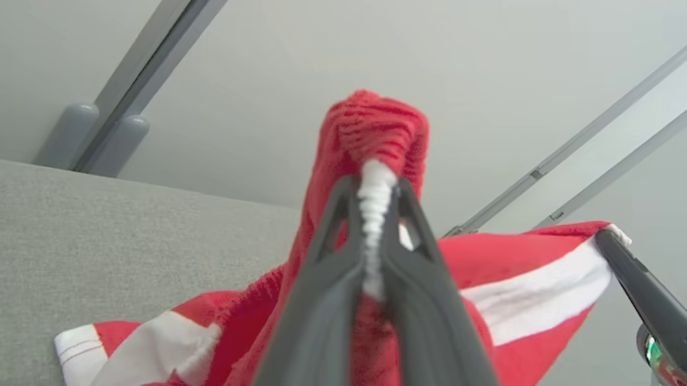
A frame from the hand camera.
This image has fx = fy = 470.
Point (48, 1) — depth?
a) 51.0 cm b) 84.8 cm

a)

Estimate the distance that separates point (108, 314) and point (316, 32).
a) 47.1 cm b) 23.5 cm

a)

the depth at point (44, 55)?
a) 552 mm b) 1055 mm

a)

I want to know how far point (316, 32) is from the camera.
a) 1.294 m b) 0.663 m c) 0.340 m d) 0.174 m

b)

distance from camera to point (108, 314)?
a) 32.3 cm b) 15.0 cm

a)

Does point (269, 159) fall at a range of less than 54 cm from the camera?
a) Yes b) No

b)

